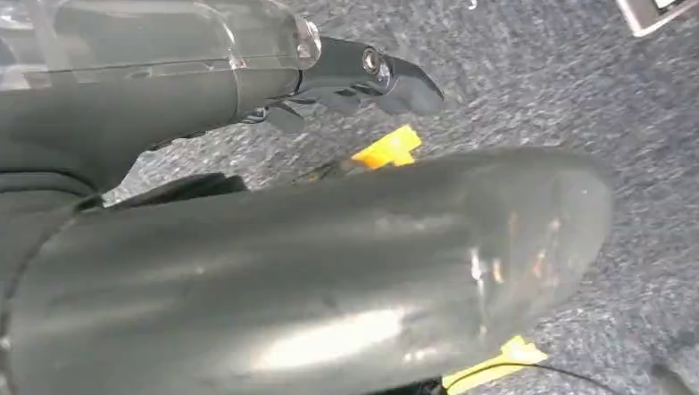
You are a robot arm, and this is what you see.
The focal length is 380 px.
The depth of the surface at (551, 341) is 627 millimetres.
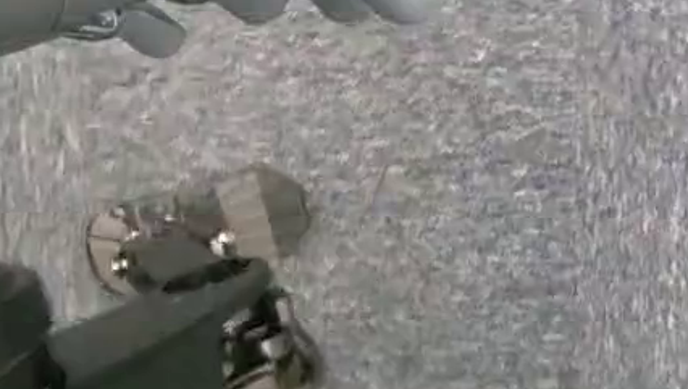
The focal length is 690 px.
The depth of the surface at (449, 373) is 638 millimetres.
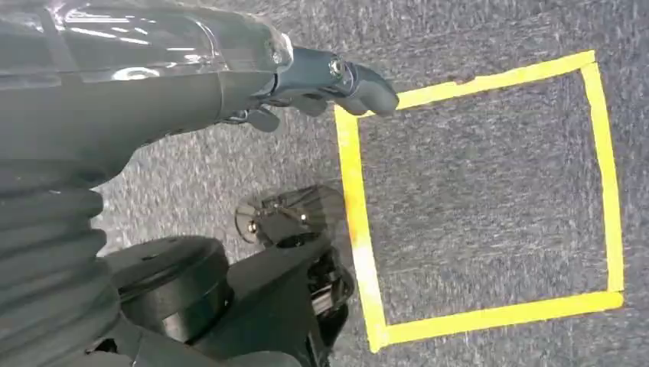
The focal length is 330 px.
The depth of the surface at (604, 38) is 433 millimetres.
